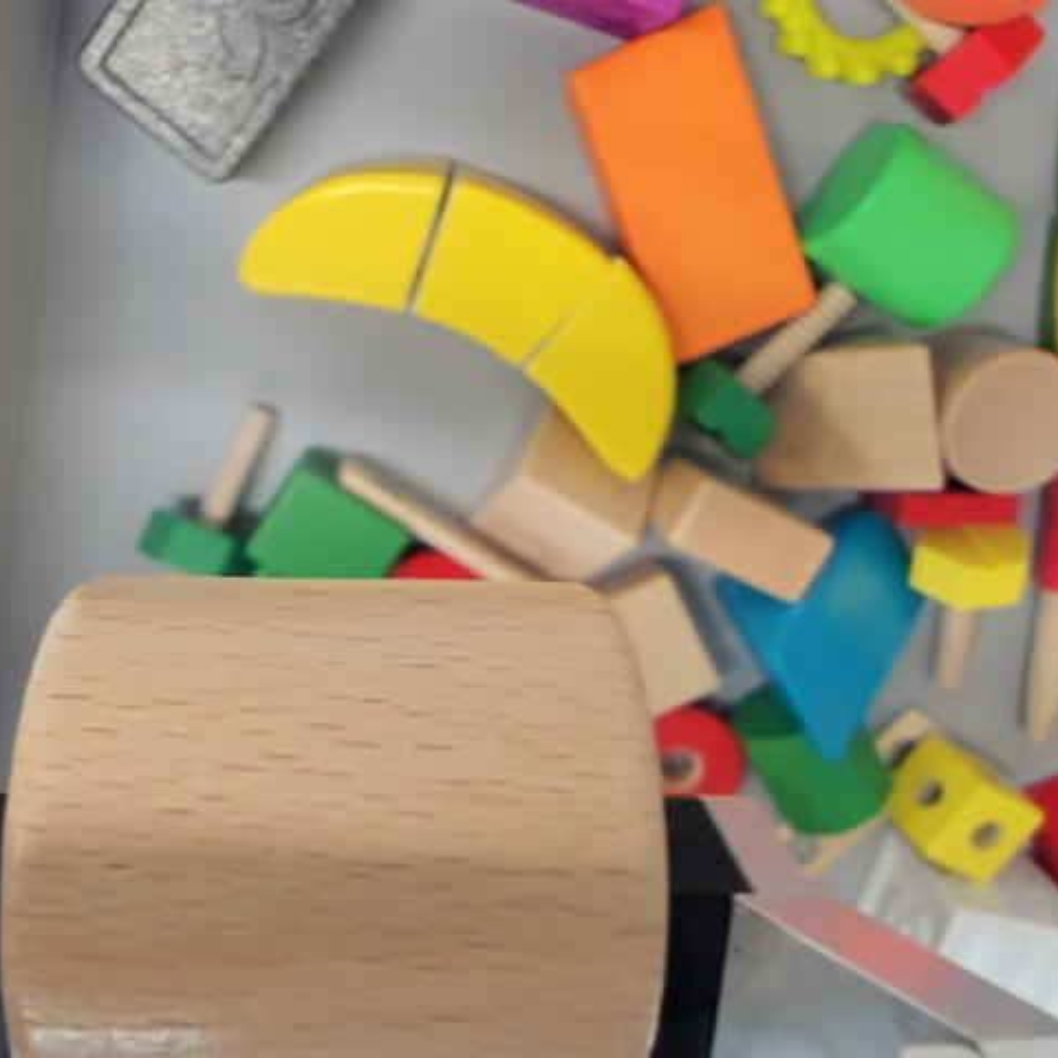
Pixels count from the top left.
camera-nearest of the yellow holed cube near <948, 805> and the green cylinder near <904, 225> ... the green cylinder
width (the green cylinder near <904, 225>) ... 0.055 metres
